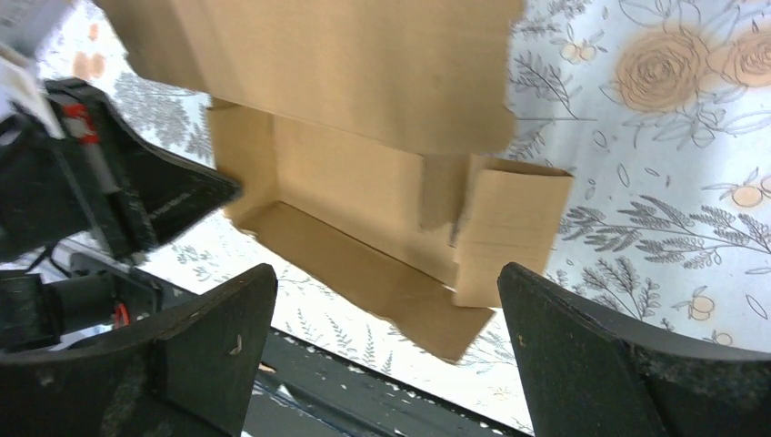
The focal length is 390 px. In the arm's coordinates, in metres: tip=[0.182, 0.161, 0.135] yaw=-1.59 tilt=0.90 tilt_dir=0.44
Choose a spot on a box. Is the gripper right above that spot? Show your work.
Box: at (403, 223)
Going straight down, the gripper lands at: (485, 232)
Gap right in the picture ≈ -0.051 m
Gap up in the picture ≈ 0.006 m
Picture right, in the arm's axes = (cos(yaw), sin(yaw)) = (cos(-1.59), sin(-1.59)) = (-0.019, -1.000)
Picture up, in the arm's axes = (-sin(yaw), cos(yaw)) = (1.000, -0.019)
Move = gap right × picture right + gap up × picture up = -0.051 × (-0.019, -1.000) + 0.006 × (1.000, -0.019) = (0.007, 0.051) m
Target = tip + move = (0.182, 0.161) + (0.007, 0.051) = (0.189, 0.212) m
Distance to move = √(0.007² + 0.051²) = 0.051 m
Lined up (within 0.02 m)? 0.051 ≥ 0.02, so no
